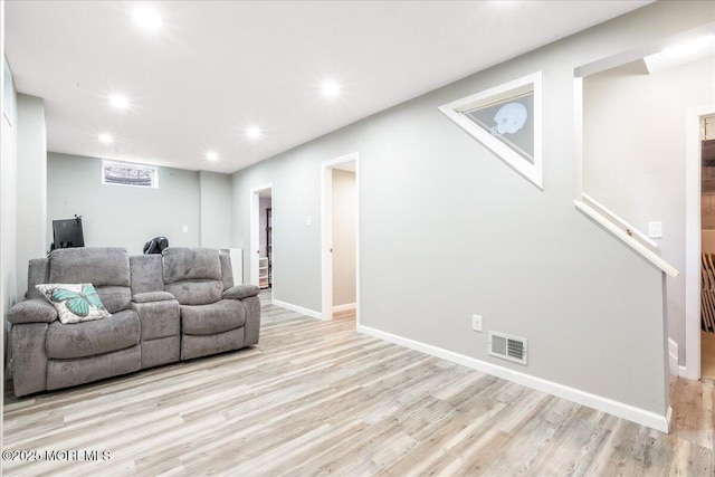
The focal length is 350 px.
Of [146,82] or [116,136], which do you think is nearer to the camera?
[146,82]

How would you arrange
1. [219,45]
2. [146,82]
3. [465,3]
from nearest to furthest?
1. [465,3]
2. [219,45]
3. [146,82]

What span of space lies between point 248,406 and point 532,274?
2225mm

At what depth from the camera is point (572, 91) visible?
7.76 ft

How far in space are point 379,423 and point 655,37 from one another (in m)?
2.85

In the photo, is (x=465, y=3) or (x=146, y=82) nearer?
(x=465, y=3)

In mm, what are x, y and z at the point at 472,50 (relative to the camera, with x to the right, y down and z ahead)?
(855, -1402, 2582)

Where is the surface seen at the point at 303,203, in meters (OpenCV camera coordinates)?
(-0.76, -0.49, 4.88)

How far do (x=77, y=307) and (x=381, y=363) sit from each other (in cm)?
248

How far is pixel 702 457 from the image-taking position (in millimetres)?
1775

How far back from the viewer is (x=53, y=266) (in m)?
2.92

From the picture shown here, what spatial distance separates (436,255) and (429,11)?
1.92 m

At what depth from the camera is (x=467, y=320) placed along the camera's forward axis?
2.98m

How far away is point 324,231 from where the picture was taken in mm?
4496

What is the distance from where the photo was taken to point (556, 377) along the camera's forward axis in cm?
245

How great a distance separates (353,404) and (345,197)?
3.45 meters

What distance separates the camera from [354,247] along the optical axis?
216 inches

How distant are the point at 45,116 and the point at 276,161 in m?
2.74

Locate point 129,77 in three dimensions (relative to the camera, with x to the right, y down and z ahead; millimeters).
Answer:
(-1954, -1376, 2957)

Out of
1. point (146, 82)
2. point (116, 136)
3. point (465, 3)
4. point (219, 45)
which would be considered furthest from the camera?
point (116, 136)

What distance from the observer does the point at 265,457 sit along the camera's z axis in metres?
1.81

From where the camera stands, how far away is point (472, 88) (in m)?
2.94

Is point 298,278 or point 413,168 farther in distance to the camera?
point 298,278
